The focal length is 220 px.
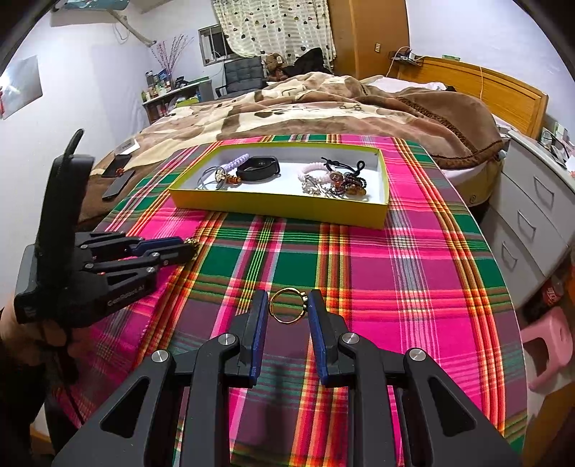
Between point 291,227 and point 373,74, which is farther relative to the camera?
point 373,74

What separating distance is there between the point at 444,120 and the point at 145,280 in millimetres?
962

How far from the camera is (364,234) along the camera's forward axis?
0.218 m

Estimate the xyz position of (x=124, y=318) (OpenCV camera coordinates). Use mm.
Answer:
(-165, 79, 170)

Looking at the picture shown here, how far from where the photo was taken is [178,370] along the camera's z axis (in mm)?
63

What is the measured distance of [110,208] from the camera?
0.496 meters

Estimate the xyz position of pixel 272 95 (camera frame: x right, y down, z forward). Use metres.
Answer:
(-0.079, -0.861, 1.102)

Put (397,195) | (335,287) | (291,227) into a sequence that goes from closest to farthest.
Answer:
(335,287) → (291,227) → (397,195)

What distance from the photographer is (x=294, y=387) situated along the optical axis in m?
0.125

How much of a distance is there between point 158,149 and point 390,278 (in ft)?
2.794

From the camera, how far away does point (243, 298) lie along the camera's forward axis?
18.1cm

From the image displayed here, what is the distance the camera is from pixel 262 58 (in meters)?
1.840

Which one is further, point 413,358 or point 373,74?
point 373,74

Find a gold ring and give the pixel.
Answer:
(288,305)

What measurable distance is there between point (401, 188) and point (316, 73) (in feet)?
4.553

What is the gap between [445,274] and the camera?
169mm

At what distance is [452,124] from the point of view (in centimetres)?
55.3

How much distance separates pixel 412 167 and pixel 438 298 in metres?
0.242
